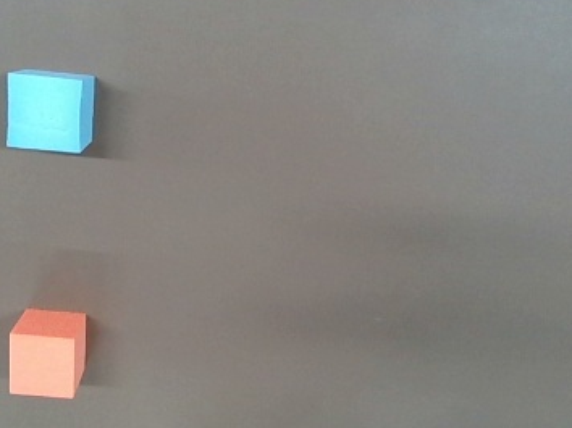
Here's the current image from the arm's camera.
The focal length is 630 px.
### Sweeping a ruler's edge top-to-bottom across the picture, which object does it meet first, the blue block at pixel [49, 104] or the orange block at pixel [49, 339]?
the blue block

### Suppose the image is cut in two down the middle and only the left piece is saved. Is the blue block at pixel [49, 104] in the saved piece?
yes

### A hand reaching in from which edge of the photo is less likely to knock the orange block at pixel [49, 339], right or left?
right

